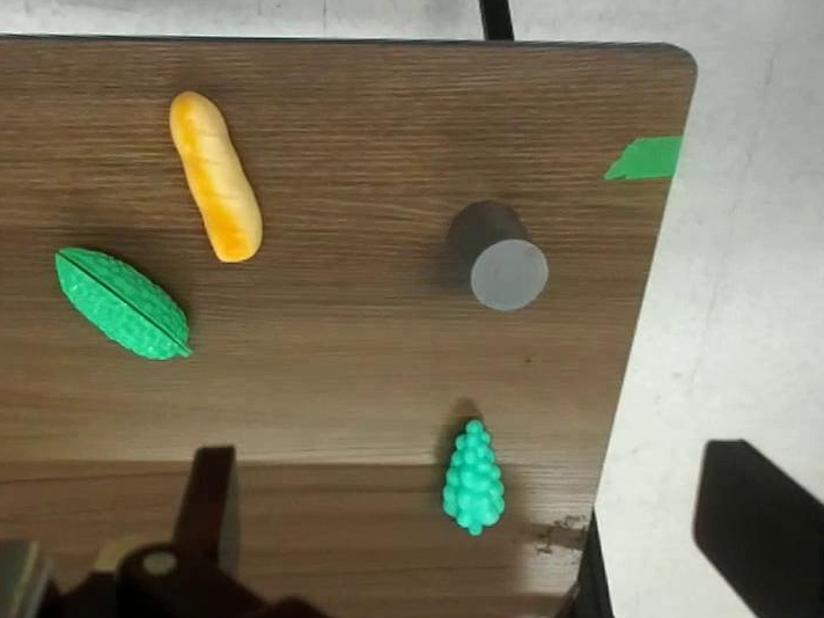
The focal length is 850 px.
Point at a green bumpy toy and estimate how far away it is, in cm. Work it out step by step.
Position in the image: (123, 301)
Edge pixels: (56, 254), (190, 354)
Size in pixels = √((190 - 56)² + (354 - 254)²) = 167 px
Actual size ≈ 9.7 cm
Distance from the camera = focal length · actual size / size in pixels = 850 · 9.7 / 167 = 49.4 cm
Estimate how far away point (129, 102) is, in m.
0.479
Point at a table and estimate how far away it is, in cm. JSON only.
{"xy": [330, 395], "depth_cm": 57.8}
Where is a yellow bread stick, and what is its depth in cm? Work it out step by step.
Position in the image: (216, 177)
Edge pixels: (182, 92), (248, 259)
Size in pixels = √((248 - 182)² + (259 - 92)²) = 180 px
Actual size ≈ 10.1 cm
Distance from the camera = focal length · actual size / size in pixels = 850 · 10.1 / 180 = 47.7 cm
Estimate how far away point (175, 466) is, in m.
0.601
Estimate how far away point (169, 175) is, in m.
0.501
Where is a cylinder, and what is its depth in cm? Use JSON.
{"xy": [508, 273], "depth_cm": 47.8}
